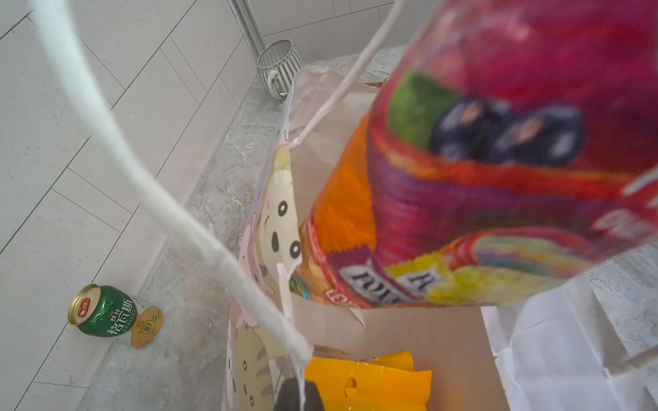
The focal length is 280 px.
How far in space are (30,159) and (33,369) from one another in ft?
0.93

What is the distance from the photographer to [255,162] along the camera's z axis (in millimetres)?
561

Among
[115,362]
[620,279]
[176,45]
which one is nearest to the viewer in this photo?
[620,279]

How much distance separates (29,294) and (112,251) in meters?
0.12

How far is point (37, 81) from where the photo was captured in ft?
1.15

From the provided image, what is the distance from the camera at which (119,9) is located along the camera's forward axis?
450 mm

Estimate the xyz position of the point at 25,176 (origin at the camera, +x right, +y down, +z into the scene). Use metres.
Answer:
(-0.414, -0.039, 0.334)

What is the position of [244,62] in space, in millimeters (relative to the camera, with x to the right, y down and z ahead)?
(-226, -345, 739)

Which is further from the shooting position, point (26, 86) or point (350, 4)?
point (350, 4)

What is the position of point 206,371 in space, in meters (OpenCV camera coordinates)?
(-0.170, 0.216, 0.352)

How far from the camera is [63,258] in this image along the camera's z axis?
37.2 cm

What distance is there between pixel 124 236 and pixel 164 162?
0.15 meters

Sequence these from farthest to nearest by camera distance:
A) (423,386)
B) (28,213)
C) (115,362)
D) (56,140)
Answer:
1. (115,362)
2. (56,140)
3. (28,213)
4. (423,386)

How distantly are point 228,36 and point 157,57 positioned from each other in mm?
221

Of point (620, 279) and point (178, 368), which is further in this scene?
point (178, 368)

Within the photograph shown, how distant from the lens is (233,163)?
58.2 centimetres

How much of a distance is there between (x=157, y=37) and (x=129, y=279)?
0.43m

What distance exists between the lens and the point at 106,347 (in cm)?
41.6

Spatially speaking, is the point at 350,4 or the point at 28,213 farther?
the point at 350,4

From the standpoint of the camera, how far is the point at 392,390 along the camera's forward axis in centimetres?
22.8

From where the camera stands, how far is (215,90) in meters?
0.65

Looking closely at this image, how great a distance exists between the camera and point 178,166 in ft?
1.84

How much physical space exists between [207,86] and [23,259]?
17.94 inches
